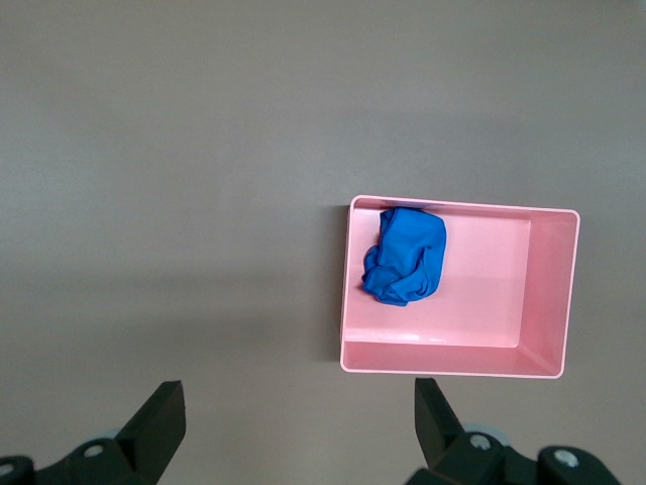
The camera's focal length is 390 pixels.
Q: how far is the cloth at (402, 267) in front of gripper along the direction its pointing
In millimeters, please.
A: 422 millimeters
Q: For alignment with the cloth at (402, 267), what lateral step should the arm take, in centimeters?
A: Right 13.0 centimeters
